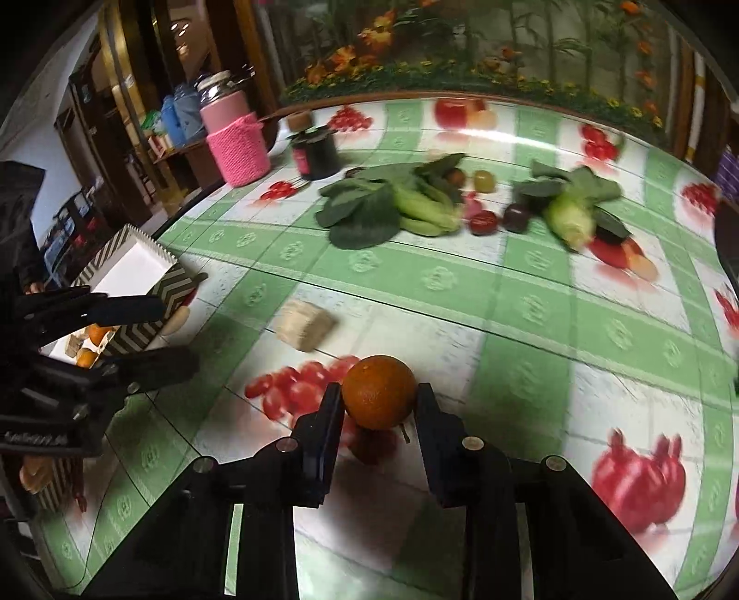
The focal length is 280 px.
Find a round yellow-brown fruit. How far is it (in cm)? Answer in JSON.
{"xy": [378, 388], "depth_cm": 10.4}
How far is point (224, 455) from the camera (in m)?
0.132
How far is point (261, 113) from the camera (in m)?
1.023
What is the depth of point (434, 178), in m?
0.225
